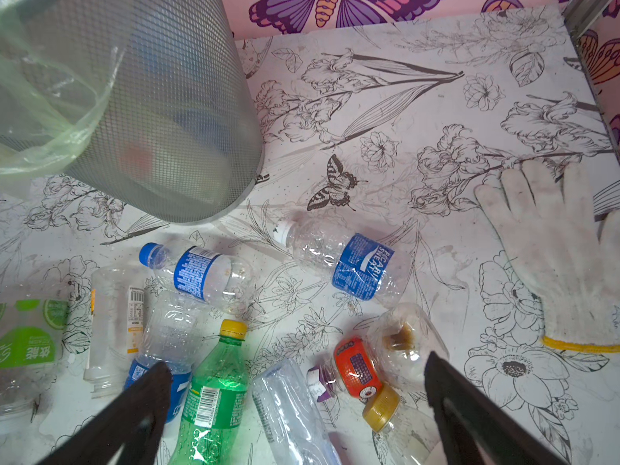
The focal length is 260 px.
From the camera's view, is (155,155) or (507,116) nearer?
(155,155)

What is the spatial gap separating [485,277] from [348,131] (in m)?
0.26

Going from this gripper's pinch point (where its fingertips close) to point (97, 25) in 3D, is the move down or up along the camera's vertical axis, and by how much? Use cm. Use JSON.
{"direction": "up", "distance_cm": 15.1}

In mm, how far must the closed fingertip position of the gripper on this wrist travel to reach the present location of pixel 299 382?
207

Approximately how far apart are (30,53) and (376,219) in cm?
33.6

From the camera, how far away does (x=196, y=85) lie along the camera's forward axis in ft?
0.70

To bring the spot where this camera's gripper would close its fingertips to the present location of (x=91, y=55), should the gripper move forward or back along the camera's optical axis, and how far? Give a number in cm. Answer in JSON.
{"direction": "forward", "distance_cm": 4.1}

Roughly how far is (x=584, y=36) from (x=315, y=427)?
0.69m

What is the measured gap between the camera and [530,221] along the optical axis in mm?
338

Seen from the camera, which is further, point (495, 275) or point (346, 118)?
point (346, 118)

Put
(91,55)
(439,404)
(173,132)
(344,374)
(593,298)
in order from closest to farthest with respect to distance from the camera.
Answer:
1. (439,404)
2. (91,55)
3. (173,132)
4. (344,374)
5. (593,298)

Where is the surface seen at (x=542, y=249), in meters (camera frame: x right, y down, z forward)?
(0.276, 0.018, 0.326)

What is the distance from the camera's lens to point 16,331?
0.30 m

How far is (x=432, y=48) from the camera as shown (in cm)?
43.6

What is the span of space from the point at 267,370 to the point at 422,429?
0.573 feet

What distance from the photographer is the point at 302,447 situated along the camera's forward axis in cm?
25.4

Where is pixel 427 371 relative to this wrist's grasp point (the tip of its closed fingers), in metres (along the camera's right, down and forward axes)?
(0.047, -0.001, 0.003)

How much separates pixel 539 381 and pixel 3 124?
0.49 m

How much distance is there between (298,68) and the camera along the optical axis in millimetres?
451

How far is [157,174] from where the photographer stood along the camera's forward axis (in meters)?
0.25

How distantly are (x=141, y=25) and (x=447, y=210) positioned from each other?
359mm

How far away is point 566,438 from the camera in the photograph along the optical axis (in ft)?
0.91

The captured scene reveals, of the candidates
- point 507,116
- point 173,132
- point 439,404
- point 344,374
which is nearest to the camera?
point 439,404

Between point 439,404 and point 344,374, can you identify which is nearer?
point 439,404

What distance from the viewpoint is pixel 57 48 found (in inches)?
4.91

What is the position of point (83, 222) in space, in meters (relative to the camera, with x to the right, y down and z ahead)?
(-0.362, -0.015, 0.400)

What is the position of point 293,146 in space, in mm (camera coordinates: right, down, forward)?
(-27, -126, 406)
